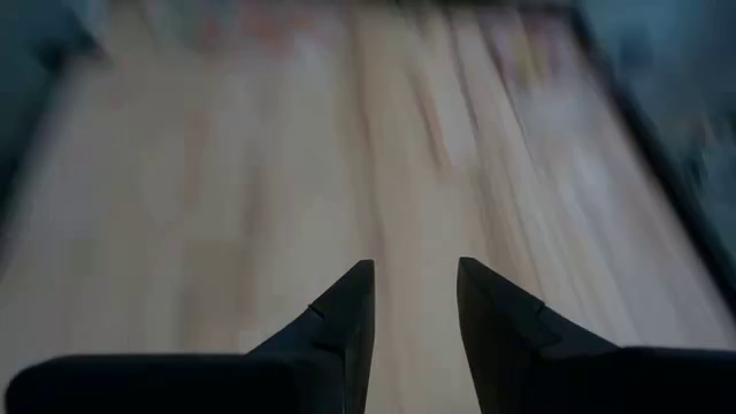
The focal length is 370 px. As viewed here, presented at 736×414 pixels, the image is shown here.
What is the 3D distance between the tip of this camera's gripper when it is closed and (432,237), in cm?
28.6

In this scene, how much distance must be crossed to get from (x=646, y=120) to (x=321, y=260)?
51.6cm

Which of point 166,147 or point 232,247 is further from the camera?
point 166,147

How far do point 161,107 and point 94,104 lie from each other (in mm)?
66

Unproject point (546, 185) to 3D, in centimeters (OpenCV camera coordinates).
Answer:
(21.6, -2.9, 45.5)

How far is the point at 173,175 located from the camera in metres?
0.371

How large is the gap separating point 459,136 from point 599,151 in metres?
0.205

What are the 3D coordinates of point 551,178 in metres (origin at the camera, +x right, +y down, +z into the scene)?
(0.225, -0.038, 0.462)

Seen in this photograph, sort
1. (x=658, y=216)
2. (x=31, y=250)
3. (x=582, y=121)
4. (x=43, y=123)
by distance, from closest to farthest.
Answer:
(x=31, y=250) → (x=43, y=123) → (x=658, y=216) → (x=582, y=121)

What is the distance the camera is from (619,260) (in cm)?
41.9

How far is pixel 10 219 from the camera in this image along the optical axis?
0.322 meters

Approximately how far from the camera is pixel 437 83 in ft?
1.674

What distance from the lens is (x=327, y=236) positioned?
36.9cm

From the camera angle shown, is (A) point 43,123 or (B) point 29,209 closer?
(B) point 29,209

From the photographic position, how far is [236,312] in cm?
31.9

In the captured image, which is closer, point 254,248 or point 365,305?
point 365,305

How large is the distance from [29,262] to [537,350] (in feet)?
1.313

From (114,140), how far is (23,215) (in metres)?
0.102

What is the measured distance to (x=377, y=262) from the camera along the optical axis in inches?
14.37

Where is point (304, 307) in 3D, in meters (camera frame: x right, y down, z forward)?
(-0.059, 0.087, 0.331)

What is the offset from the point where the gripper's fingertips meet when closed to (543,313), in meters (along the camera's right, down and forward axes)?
(0.022, 0.001, -0.040)

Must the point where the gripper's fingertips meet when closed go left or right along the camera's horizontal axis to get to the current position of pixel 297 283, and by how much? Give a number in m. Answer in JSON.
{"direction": "left", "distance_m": 0.077}

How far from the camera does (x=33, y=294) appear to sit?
0.975 feet

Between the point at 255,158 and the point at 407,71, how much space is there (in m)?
0.246

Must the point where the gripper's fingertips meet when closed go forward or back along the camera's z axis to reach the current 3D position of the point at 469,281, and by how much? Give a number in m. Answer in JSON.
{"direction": "back", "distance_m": 0.021}

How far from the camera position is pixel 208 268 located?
333mm

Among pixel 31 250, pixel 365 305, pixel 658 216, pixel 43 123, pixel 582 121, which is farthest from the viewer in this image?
pixel 582 121
